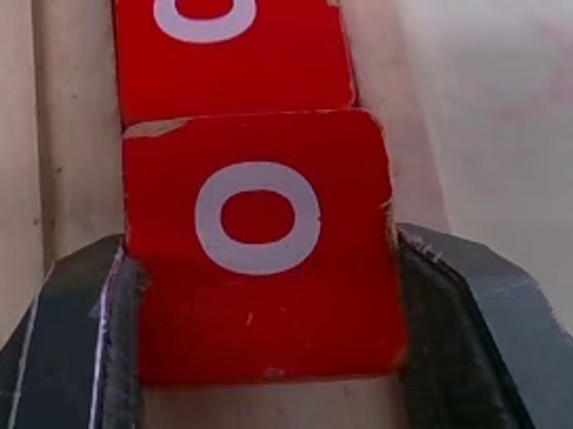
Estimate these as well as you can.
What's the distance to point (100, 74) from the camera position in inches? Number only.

4.3

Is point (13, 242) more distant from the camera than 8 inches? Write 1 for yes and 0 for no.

0

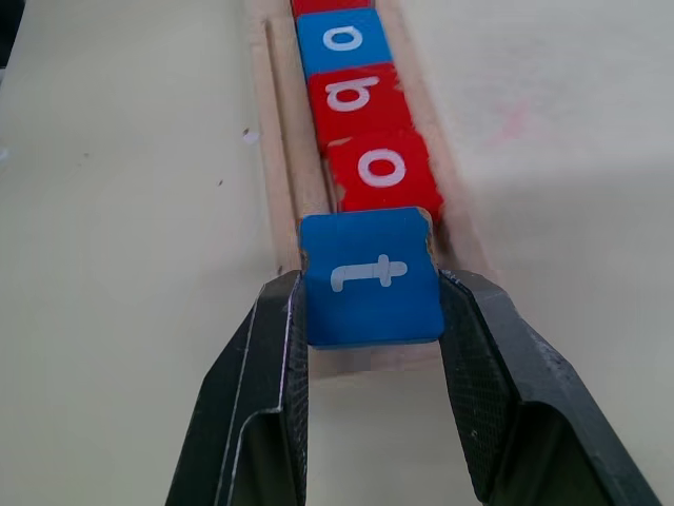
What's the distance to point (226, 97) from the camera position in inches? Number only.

5.9

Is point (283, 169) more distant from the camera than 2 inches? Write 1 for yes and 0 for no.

1

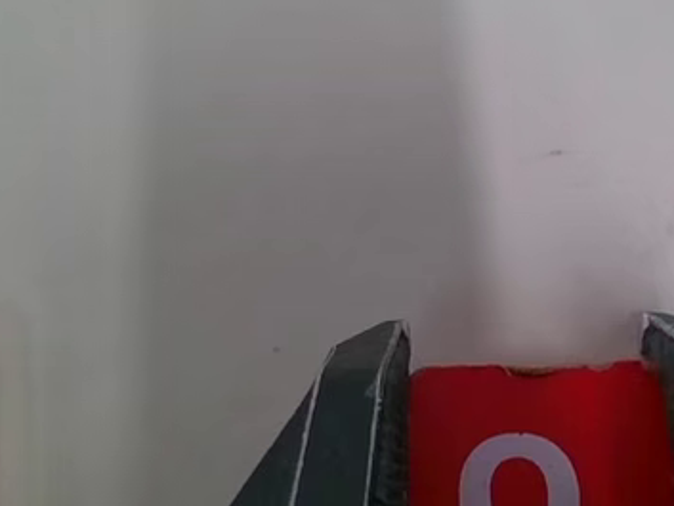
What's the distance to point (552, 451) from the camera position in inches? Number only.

3.3

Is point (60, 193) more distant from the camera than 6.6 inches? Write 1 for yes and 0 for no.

0

